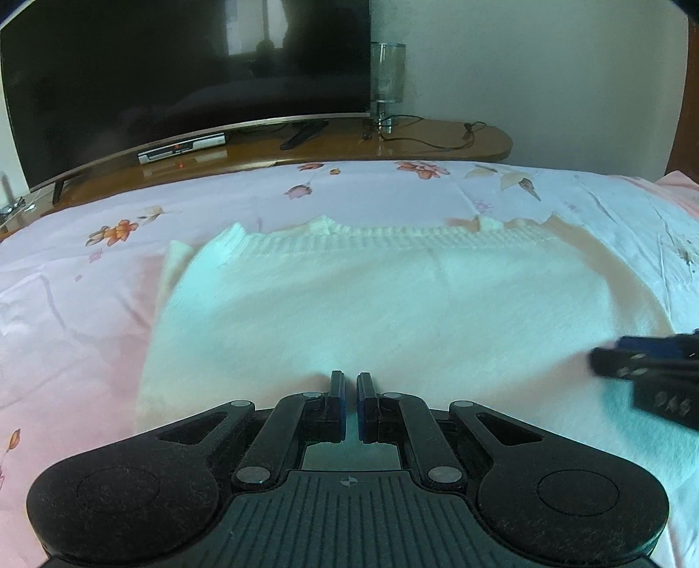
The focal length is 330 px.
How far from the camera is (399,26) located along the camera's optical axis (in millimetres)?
756

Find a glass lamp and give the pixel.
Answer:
(387,83)

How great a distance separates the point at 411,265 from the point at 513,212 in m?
0.178

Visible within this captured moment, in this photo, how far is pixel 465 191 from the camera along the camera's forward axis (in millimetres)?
360

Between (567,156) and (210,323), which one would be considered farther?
(567,156)

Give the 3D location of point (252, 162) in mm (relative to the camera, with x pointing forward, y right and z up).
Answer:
(690, -232, 326)

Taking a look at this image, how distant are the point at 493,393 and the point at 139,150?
3.294 ft

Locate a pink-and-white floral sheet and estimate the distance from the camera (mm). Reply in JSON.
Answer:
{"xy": [88, 306], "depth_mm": 210}

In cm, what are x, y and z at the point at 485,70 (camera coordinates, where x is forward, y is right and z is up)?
(85.5, 46.7, 80.7)

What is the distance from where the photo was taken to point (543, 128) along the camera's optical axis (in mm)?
988

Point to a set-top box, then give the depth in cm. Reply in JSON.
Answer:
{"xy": [184, 147], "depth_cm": 74.5}

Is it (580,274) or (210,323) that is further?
(580,274)

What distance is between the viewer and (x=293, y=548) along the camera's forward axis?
41 mm

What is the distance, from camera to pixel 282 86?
68.1cm

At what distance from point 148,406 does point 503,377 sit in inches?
7.55

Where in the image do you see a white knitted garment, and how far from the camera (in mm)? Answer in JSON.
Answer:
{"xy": [393, 297], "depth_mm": 216}

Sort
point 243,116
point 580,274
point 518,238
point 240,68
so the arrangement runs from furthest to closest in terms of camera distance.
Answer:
point 243,116, point 240,68, point 518,238, point 580,274

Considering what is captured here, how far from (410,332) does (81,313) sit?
262 mm

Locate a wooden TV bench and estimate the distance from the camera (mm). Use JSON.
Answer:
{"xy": [393, 144], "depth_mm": 744}

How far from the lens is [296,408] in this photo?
0.305 feet

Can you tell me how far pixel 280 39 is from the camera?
23.31 inches

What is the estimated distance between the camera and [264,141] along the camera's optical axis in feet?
2.514

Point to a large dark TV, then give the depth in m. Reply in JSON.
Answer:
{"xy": [184, 88], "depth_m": 0.630}
